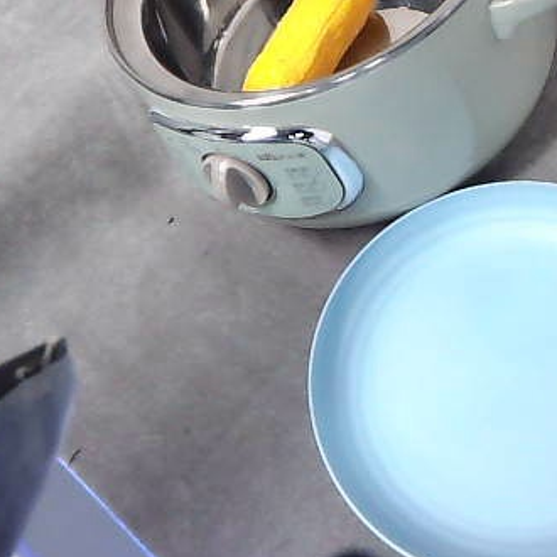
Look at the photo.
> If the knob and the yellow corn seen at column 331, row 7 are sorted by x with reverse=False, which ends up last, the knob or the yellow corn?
the yellow corn
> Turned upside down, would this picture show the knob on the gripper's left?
no
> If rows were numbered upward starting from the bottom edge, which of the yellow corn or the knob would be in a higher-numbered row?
the yellow corn
